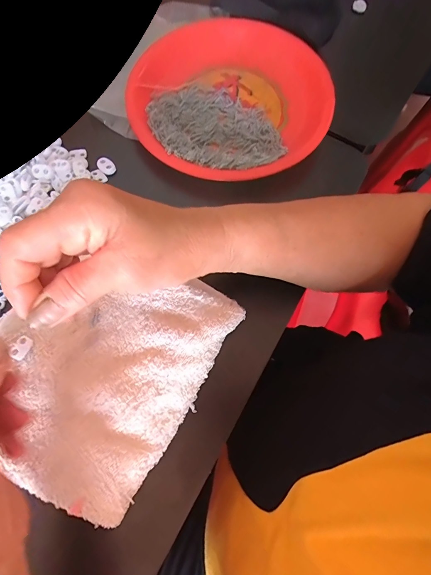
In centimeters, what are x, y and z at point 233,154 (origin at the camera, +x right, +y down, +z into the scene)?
(1.9, -14.5, 34.0)

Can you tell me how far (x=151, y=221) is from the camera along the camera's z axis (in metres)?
0.170

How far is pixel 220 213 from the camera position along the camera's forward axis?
0.702 feet

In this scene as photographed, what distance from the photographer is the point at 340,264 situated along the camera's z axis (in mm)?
256

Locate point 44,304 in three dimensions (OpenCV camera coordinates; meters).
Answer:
(-0.097, 0.010, 0.178)

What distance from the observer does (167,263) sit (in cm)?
17.9

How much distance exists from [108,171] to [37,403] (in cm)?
23.5

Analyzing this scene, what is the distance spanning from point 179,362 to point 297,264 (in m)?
0.120

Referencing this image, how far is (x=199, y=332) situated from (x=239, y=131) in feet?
0.767

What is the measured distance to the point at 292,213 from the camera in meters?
0.238

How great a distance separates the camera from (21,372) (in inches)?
9.82

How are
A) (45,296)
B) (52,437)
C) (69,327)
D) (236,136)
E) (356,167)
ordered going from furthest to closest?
(356,167) → (236,136) → (69,327) → (52,437) → (45,296)

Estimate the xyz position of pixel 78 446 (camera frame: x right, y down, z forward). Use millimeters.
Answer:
(-98, 114, 227)

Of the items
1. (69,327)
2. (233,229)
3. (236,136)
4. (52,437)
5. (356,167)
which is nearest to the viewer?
(233,229)

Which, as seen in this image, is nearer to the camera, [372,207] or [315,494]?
[315,494]

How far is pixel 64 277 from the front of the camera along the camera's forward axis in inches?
6.92

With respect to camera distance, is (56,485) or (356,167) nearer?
(56,485)

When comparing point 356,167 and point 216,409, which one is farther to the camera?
point 356,167

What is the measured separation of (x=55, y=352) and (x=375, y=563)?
24.3cm

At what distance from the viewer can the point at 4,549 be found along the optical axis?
14.8 cm

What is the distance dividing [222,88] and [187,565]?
57.4 cm

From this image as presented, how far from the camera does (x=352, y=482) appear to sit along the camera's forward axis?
7.11 inches

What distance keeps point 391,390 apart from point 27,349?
30.4 cm
